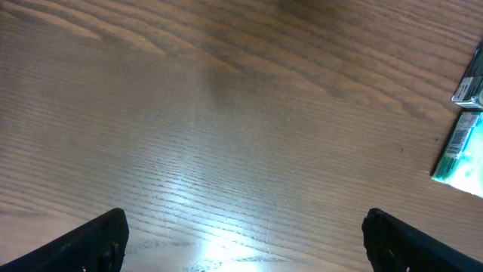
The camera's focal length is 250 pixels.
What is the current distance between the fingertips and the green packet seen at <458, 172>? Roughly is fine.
approx. 10 inches
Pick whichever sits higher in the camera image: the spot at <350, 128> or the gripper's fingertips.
the spot at <350, 128>
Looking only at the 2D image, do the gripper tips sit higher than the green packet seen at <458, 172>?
no
